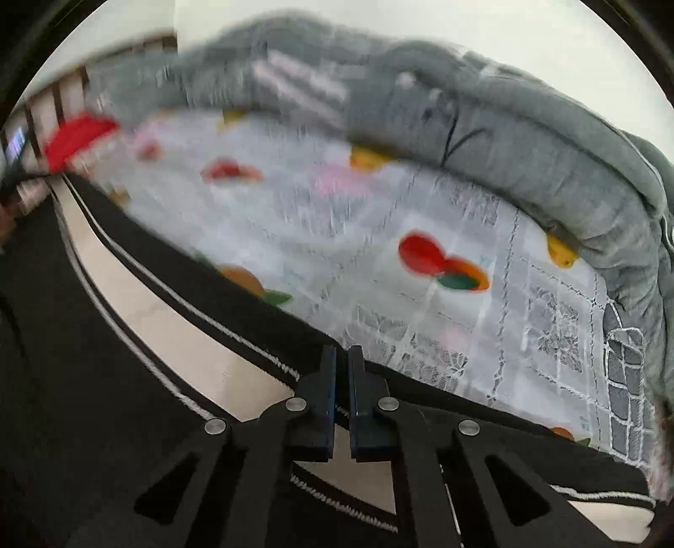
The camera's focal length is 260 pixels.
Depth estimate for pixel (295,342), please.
Approximately 12.2 cm.

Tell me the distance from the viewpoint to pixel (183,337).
11.9 cm or so.

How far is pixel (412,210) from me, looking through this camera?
Roughly 23.5 cm from the viewpoint.

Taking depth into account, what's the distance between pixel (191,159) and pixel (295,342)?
About 31.8 cm, straight-line.

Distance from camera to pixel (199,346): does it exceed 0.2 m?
no

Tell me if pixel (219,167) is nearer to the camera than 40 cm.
yes

